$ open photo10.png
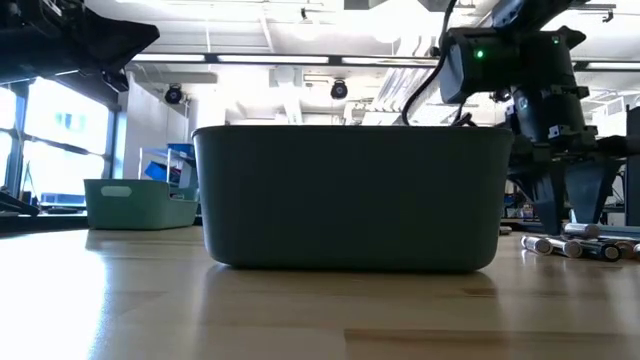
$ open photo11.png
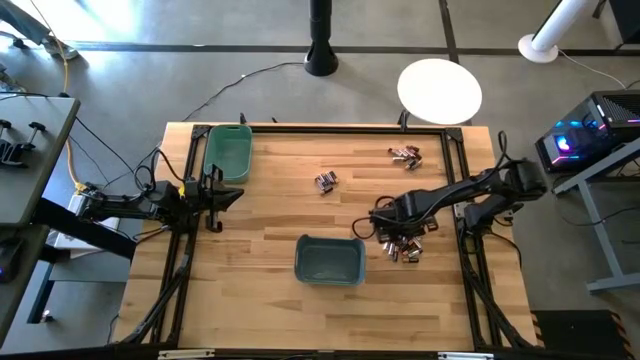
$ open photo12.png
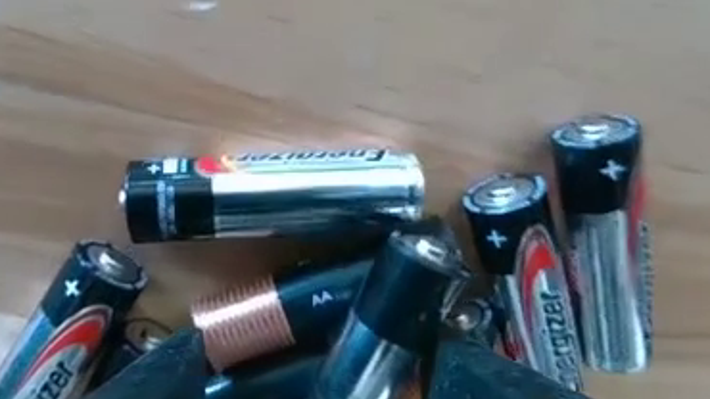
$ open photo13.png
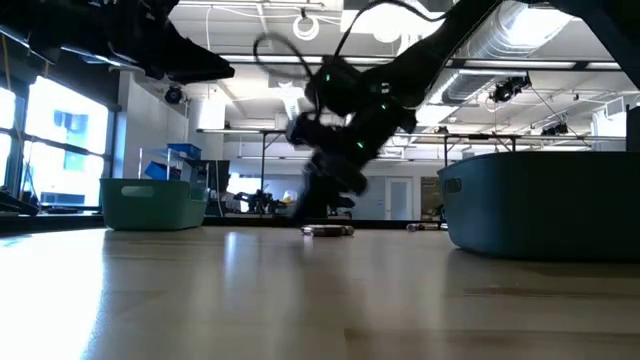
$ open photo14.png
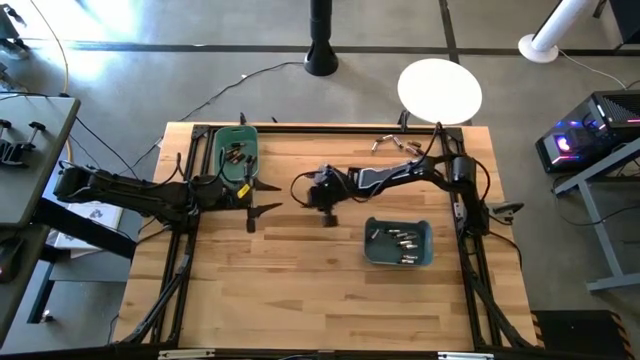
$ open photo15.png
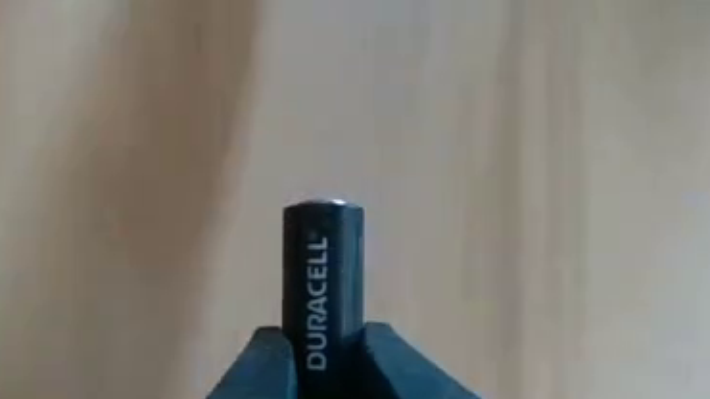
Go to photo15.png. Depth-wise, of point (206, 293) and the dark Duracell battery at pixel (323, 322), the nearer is the dark Duracell battery at pixel (323, 322).
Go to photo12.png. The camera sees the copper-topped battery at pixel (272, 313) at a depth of 109 mm.
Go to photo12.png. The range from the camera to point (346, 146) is 114 mm.
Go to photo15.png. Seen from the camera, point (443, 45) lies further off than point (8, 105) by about 42 mm.
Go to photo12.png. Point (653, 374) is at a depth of 148 mm.
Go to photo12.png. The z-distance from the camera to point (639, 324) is 128 mm.
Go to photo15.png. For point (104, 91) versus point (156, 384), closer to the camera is point (156, 384).
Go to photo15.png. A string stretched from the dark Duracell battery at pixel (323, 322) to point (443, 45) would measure 111 mm.
